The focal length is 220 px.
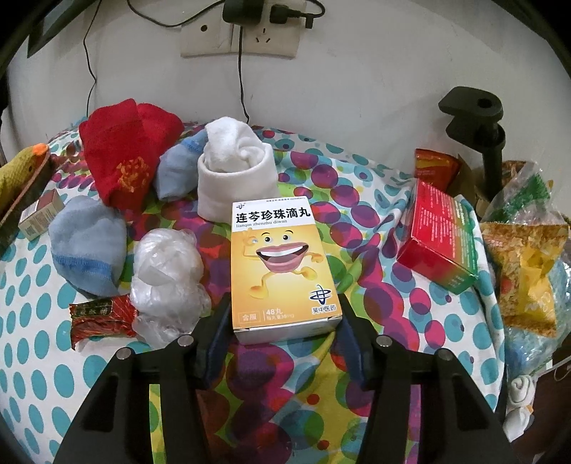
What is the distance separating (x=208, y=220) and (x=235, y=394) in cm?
12.1

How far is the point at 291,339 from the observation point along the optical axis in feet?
0.358

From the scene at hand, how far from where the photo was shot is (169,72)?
225 millimetres

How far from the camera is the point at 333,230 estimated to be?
0.172 meters

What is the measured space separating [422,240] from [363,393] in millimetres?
113

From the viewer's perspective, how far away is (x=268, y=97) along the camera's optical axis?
9.57 inches

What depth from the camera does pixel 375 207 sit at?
0.650ft

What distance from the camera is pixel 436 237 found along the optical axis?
14.3 centimetres

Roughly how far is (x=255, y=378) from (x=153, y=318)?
60 millimetres

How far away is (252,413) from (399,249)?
0.158 meters

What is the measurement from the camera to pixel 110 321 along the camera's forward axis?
0.088 metres

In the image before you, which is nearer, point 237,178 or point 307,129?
point 237,178

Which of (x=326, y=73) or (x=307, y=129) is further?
(x=307, y=129)

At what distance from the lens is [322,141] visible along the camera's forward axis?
0.890ft

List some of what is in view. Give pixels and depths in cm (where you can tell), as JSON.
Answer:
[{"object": "red knitted sock", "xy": [125, 157], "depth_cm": 11.5}, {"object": "yellow-orange cardboard medicine box", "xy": [284, 266], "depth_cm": 10.8}, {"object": "red foil sweet wrapper", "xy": [102, 316], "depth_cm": 8.7}, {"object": "rolled white sock", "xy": [236, 168], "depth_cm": 12.1}, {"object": "crumpled clear plastic bag", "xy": [166, 271]}, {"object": "socket plate", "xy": [252, 43]}]

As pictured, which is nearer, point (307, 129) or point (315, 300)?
point (315, 300)

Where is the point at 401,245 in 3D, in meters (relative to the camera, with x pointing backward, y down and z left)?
(-0.160, 0.002, -0.096)

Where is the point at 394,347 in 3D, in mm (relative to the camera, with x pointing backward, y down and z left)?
(-68, 39, -41)
